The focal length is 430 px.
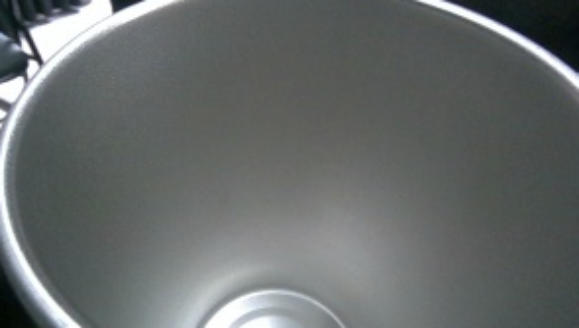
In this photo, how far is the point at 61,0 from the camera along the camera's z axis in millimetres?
1884

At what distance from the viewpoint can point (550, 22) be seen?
980 mm

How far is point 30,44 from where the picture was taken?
0.934 m

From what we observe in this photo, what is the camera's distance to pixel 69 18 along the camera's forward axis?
6.356 ft

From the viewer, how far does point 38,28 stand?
1.877 meters

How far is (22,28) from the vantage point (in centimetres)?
92.3

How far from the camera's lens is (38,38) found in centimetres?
179.8
